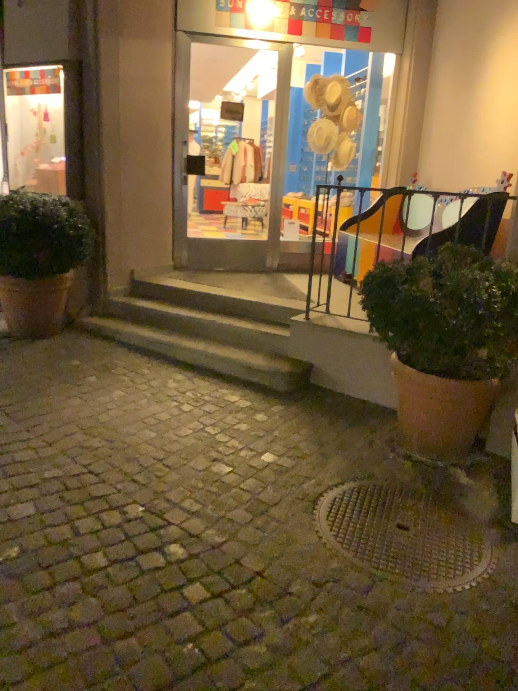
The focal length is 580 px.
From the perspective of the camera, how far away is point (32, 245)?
3.81 metres

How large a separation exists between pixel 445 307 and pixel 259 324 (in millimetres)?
1868

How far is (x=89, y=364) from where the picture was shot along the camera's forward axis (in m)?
3.77

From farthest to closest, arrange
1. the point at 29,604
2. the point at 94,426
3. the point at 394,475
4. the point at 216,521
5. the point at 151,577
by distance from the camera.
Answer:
the point at 94,426, the point at 394,475, the point at 216,521, the point at 151,577, the point at 29,604

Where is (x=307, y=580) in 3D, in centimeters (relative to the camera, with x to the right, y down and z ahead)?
(17, 85, 202)

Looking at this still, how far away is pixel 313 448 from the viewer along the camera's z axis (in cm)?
295

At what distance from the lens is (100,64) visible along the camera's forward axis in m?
4.27

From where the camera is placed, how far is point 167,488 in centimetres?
248

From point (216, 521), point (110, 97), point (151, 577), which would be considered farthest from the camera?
point (110, 97)

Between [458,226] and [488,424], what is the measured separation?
149 cm

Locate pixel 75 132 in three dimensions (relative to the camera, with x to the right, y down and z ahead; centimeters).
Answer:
(-135, -152, 425)

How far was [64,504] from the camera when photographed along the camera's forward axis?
230cm

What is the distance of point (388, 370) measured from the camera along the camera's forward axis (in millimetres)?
2906

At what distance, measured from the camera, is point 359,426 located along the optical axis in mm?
3248

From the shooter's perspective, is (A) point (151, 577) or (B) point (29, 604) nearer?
(B) point (29, 604)

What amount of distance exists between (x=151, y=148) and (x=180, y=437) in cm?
278

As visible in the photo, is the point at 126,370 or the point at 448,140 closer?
the point at 126,370

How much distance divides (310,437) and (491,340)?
41.2 inches

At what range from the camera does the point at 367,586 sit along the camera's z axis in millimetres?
2012

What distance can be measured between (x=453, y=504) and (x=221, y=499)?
3.37ft

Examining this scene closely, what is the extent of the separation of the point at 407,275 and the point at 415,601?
1.44 meters

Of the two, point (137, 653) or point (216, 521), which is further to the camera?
point (216, 521)

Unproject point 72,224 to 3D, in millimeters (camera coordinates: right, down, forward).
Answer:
(-1282, -788, 3982)
